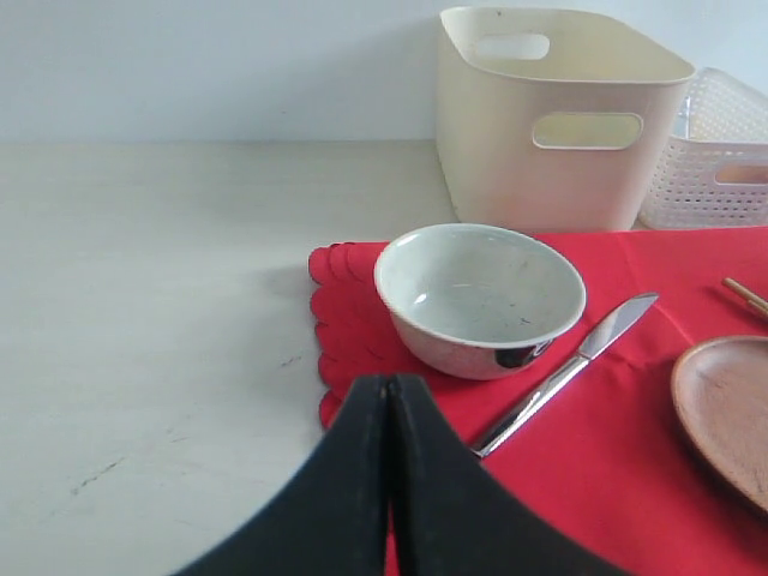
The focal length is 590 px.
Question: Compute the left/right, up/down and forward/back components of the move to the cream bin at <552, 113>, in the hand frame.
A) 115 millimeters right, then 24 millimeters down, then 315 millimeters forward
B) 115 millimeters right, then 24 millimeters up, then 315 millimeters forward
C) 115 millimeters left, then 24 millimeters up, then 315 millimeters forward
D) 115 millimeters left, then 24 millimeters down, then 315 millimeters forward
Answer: B)

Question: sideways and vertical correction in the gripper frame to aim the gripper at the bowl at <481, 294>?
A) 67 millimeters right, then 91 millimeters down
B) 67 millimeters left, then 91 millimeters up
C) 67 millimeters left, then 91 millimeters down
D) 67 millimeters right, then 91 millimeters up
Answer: A)

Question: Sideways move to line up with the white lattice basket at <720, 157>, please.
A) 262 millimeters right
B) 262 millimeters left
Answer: A)

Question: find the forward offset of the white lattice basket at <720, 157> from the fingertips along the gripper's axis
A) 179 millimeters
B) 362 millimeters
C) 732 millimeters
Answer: B)

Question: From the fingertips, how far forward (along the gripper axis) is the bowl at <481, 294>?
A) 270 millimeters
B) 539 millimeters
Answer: A)

